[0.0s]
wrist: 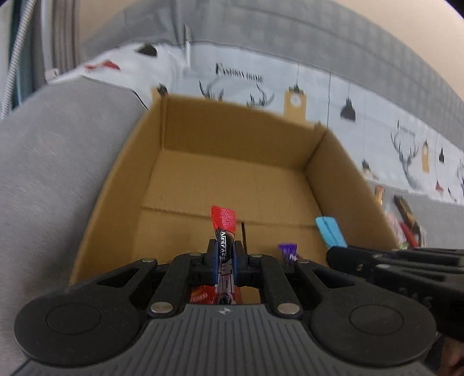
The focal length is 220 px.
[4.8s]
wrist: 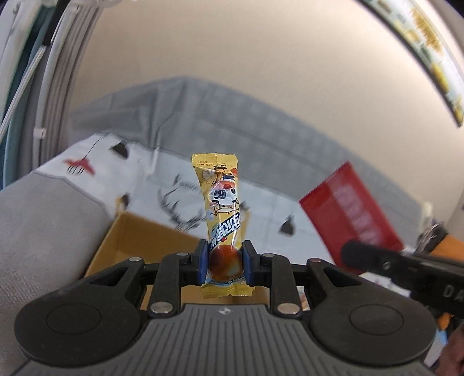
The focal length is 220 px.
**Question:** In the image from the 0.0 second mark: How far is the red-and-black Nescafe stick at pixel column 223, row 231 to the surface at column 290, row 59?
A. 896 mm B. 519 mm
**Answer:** B.

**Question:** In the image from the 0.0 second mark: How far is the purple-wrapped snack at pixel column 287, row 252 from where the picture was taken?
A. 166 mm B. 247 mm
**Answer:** B.

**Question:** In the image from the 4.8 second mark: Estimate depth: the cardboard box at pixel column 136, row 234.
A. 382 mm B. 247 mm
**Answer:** A.

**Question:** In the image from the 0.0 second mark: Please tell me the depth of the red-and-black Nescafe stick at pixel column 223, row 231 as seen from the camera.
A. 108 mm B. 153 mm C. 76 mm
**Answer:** B.

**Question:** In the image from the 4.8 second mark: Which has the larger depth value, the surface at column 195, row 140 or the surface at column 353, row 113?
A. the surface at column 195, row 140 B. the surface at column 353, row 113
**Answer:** B.

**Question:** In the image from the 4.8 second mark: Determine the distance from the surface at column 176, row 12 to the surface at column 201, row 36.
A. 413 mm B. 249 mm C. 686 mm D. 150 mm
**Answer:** D.

